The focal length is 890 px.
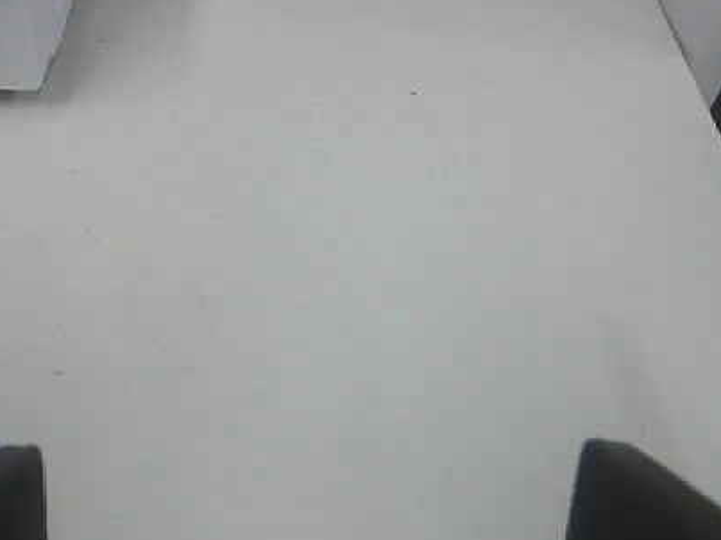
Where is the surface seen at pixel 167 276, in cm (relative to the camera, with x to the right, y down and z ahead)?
(-9.8, 0.3, 44.6)

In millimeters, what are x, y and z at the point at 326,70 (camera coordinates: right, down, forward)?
(-22, -126, 565)

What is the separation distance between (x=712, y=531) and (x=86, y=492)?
1.049 ft

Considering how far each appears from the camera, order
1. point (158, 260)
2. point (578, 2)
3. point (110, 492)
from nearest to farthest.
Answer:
point (110, 492)
point (158, 260)
point (578, 2)

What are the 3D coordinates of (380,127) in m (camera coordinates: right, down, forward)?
(0.012, -0.085, 0.535)

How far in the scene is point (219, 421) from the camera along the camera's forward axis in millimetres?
396

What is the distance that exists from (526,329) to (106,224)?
0.223 metres

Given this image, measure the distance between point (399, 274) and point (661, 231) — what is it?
15.0 centimetres

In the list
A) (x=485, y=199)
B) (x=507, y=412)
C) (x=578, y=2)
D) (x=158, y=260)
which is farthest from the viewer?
(x=578, y=2)

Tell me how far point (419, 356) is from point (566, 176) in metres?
0.160

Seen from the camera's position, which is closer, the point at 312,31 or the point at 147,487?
the point at 147,487

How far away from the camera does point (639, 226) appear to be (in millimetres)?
501

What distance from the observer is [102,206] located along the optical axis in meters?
0.472

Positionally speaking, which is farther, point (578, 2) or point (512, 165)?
point (578, 2)

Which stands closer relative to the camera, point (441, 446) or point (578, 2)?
point (441, 446)

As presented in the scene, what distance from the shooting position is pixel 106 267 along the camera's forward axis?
44.6 cm

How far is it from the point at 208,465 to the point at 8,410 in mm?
94

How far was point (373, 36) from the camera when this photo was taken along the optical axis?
591mm

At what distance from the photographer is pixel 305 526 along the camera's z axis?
1.208ft

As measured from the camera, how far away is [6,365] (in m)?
0.405

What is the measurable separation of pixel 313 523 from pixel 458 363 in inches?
4.21

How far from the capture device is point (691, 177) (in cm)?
53.1

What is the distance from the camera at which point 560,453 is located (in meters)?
0.403
